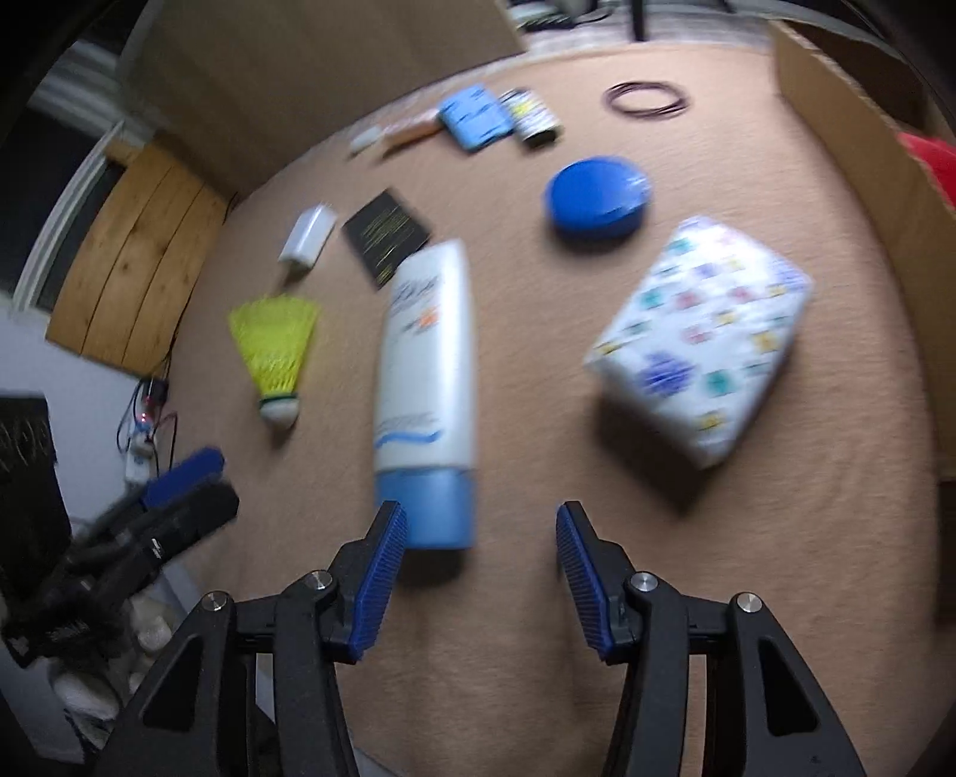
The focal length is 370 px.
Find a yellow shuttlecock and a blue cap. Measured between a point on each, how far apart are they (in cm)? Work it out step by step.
Yellow shuttlecock: at (270, 330), depth ≈ 20.1 cm
Blue cap: at (436, 497), depth ≈ 13.1 cm
Difference across the image ≈ 14.2 cm
Depth difference = 20.1 − 13.1 = 7.0 cm
Straight-line distance = √(difference across the image² + depth difference²) = √(14.2² + 7.0²) = 15.8 cm
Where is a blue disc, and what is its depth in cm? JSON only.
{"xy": [596, 198], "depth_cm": 13.9}
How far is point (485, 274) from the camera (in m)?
0.17
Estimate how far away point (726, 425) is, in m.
0.09
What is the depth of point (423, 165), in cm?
22.7
